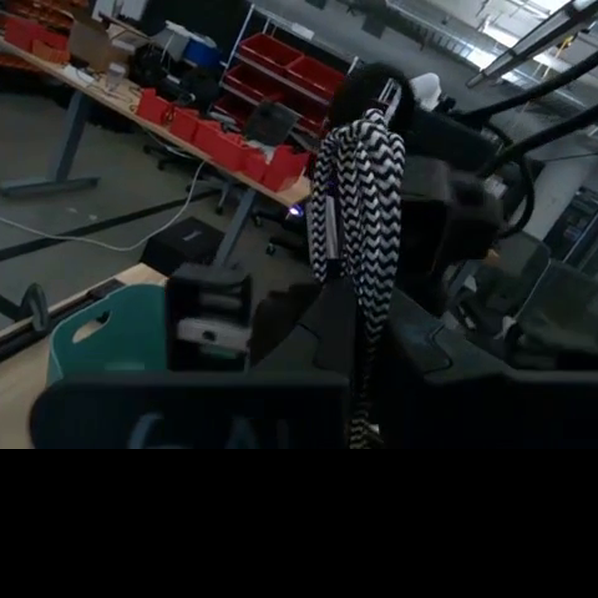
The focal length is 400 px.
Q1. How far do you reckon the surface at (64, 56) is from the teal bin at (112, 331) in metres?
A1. 2.32 m

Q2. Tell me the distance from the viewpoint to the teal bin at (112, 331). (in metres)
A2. 0.50 m

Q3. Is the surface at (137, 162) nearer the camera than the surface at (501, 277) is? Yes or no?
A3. no

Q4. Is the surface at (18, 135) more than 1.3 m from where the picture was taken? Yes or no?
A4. yes

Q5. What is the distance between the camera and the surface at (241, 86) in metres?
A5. 3.88 m

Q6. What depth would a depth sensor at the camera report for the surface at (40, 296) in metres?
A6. 0.54 m

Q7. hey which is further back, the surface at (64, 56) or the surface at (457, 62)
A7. the surface at (457, 62)

